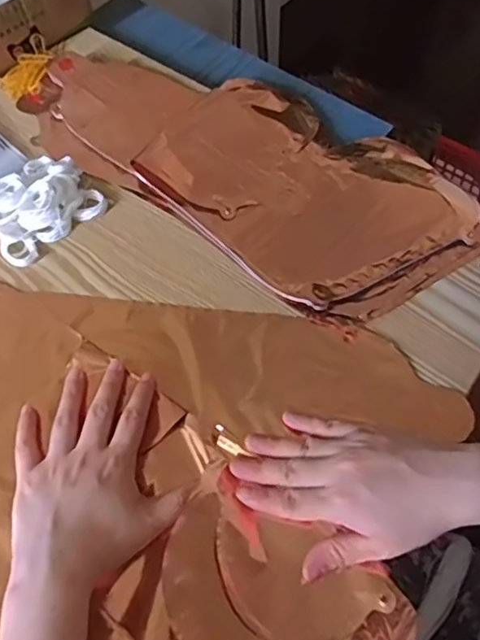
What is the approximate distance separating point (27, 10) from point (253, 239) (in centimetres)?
36.4

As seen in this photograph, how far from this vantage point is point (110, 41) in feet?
2.175

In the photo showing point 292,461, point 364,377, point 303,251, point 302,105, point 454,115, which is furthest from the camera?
point 454,115

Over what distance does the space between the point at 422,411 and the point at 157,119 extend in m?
0.373

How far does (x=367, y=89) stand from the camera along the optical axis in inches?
37.69

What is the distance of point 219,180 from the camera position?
0.548 m

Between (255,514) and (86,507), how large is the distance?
111mm

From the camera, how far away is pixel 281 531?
408 millimetres

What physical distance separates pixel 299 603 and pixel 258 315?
20.9 cm

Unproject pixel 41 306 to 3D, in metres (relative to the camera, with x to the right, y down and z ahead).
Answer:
(-0.164, -0.012, 0.499)

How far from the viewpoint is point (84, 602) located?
1.183 feet

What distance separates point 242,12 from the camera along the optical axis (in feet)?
4.214

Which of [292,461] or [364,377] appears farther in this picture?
[364,377]

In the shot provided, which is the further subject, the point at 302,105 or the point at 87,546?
the point at 302,105

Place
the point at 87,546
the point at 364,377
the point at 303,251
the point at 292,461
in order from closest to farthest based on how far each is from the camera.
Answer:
the point at 87,546 → the point at 292,461 → the point at 364,377 → the point at 303,251

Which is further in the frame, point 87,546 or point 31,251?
point 31,251

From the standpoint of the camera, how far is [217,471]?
0.424 metres

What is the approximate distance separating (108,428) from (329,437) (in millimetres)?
157

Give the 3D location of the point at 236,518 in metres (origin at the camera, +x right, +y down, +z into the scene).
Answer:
(-0.002, 0.132, 0.410)

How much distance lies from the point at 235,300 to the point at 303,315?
5.8cm

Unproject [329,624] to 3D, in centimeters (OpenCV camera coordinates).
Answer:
(5.6, 18.7, 38.0)

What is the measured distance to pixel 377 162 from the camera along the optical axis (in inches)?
22.57

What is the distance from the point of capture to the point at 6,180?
0.547m
